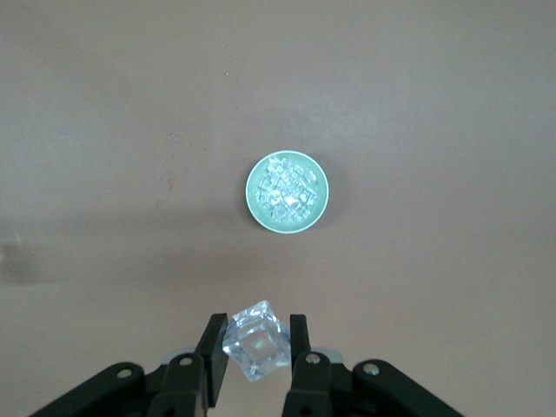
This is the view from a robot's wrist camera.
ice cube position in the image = x=257, y=340
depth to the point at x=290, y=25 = 55.7 cm
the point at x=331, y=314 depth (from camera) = 63.1 cm
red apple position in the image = Red apple not found
